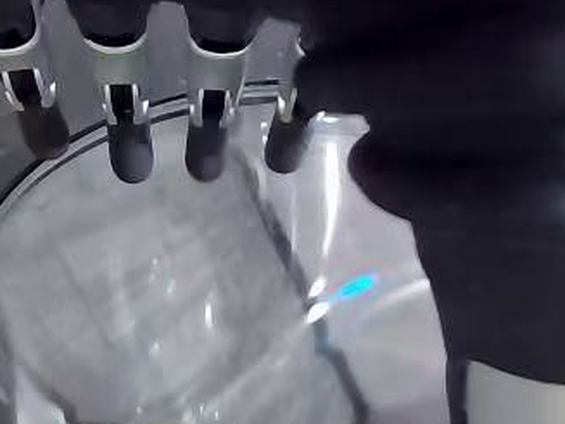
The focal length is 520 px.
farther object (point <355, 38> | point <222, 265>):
point <222, 265>
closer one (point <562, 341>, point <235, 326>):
point <562, 341>
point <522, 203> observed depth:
64 millimeters
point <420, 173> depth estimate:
69 millimeters
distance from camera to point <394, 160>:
72 millimeters
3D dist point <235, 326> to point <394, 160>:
196 millimeters
